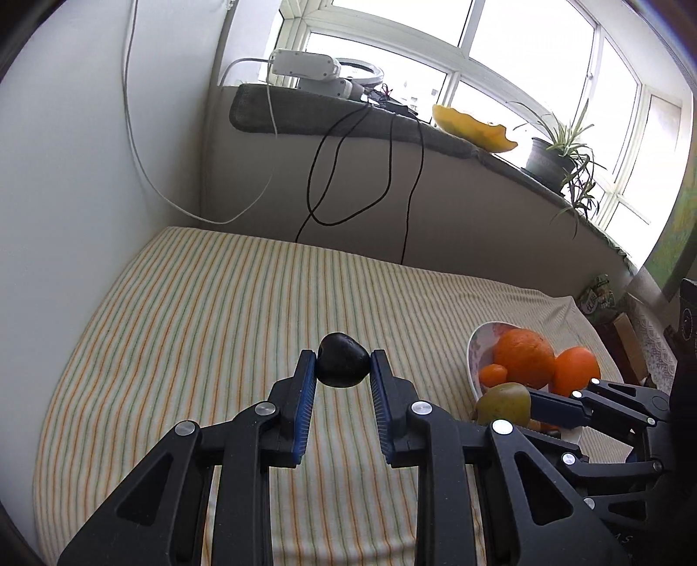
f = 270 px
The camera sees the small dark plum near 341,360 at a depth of 4.4 inches.
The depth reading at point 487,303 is 14.0 inches.
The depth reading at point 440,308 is 12.4 inches.
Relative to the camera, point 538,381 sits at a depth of 7.8 inches.
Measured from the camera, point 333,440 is 6.6 inches away.
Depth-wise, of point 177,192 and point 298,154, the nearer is point 177,192.
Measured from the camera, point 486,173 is 16.7 inches away.
